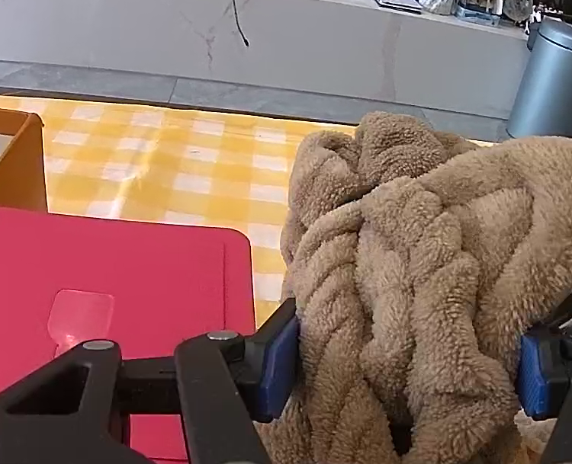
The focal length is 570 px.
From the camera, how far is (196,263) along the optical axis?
7.45 inches

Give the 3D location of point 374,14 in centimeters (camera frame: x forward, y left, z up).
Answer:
(146.9, -22.9, 59.1)

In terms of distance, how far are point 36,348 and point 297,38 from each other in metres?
1.460

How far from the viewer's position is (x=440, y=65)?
1.559 m

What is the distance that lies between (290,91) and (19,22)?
0.819m

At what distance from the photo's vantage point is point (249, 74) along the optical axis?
1548 millimetres

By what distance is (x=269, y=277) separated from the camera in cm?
35.2

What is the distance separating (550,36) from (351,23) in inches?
22.00

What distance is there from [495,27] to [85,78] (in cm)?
120.0

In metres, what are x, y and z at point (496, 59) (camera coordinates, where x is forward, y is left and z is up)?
(1.554, -0.611, 0.512)

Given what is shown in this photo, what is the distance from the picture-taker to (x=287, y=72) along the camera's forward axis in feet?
5.092

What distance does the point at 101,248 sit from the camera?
0.616 ft

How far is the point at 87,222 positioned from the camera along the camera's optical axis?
0.198 metres

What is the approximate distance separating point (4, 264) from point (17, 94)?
1361 millimetres

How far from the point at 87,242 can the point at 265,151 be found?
311mm

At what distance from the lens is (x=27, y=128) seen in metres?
0.246

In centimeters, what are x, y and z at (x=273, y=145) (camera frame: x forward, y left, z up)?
(49.6, 1.2, 7.5)

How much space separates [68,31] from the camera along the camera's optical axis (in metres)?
1.443
